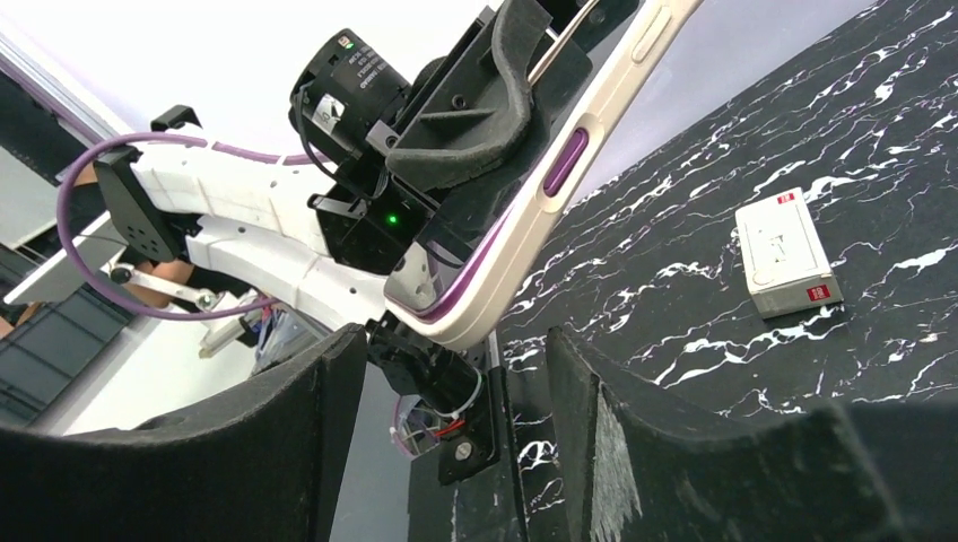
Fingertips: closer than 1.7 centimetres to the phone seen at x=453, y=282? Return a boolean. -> False
